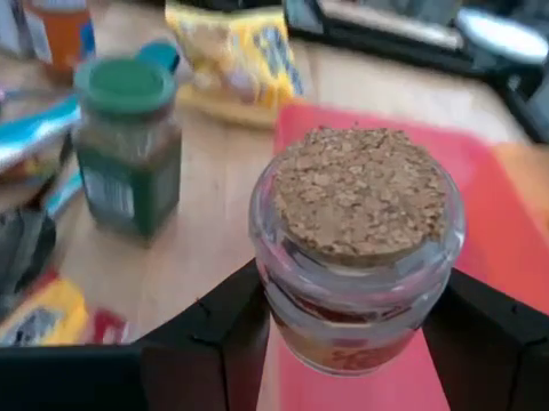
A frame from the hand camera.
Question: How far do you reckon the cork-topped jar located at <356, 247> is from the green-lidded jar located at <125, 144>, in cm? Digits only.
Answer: 15.9

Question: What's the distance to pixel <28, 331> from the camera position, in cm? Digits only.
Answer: 17.4

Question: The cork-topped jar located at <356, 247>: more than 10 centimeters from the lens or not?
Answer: No

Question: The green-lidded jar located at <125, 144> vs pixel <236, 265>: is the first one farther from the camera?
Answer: No

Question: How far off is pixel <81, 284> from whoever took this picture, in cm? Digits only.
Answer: 22.3

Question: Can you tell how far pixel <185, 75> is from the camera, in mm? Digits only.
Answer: 372

